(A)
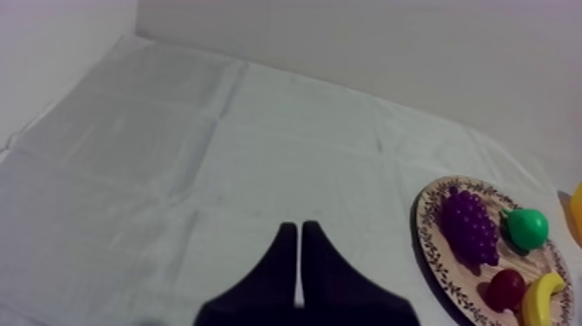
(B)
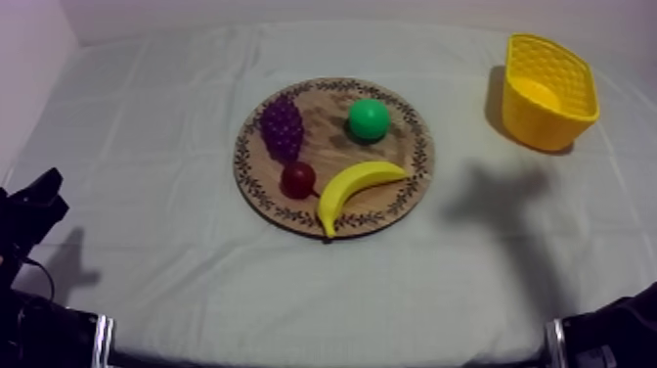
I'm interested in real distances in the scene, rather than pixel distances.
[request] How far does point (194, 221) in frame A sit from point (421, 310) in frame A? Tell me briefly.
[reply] Around 26.5 cm, point to point.
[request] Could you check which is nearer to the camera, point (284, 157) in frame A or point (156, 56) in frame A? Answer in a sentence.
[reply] Point (284, 157) in frame A sits closer.
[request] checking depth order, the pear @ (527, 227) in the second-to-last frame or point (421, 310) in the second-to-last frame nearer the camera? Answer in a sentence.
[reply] Point (421, 310) in the second-to-last frame is closer to the camera.
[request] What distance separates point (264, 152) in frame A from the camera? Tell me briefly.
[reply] 45.8 cm from the camera.
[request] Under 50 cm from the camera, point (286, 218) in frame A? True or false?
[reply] True
